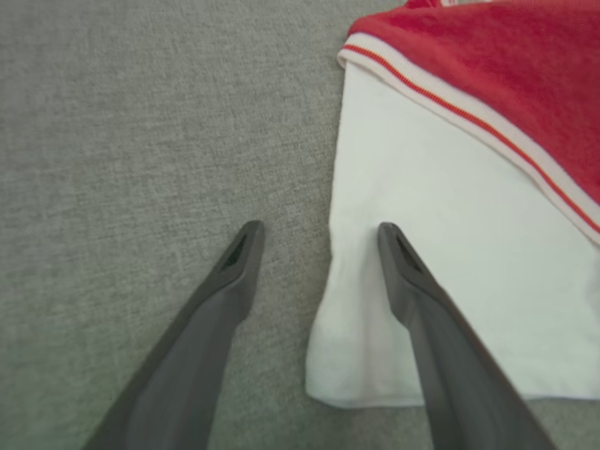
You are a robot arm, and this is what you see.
1. Can you tell me which is farther away, the spot at pixel <474, 89> or the spot at pixel <375, 360>?
the spot at pixel <474, 89>
2. Checking: how far is the spot at pixel <226, 211> from my camera right now?
93 mm
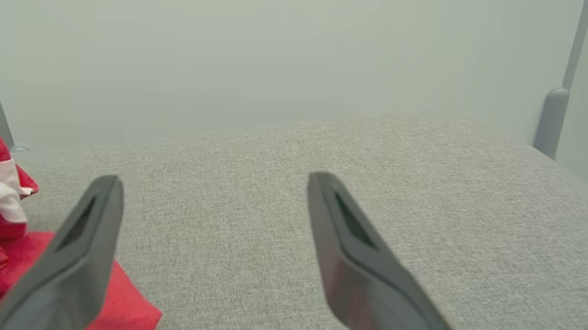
3. Can you tell me which is farther away, the spot at pixel <88, 126> or the spot at pixel <567, 303>?
the spot at pixel <88, 126>
4. Checking: how far is the spot at pixel <553, 291> from my camera right now?
299 mm
